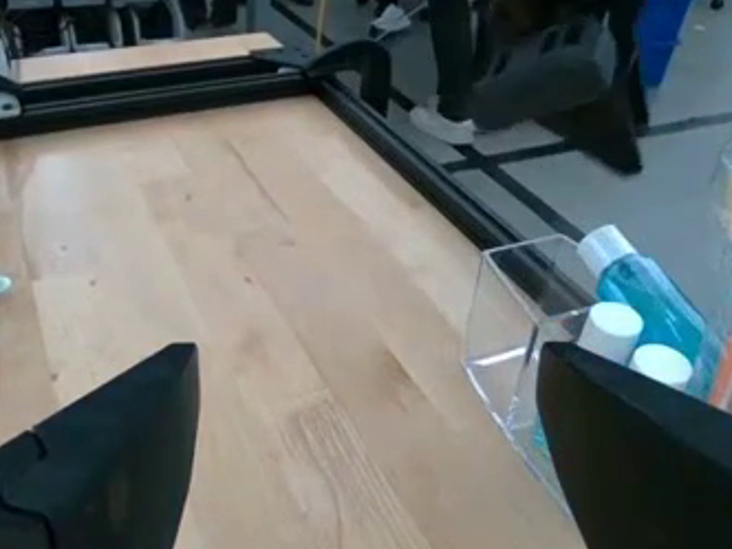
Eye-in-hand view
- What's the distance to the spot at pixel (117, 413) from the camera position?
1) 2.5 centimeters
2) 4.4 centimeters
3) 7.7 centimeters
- 3
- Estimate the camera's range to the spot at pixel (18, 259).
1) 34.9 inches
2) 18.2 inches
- 2
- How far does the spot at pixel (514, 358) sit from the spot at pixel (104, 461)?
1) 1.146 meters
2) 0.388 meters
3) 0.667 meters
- 2
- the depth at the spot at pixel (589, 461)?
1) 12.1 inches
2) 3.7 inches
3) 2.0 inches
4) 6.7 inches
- 2
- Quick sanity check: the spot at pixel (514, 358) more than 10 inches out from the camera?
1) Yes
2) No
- 1
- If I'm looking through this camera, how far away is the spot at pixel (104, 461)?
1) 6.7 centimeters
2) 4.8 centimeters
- 1
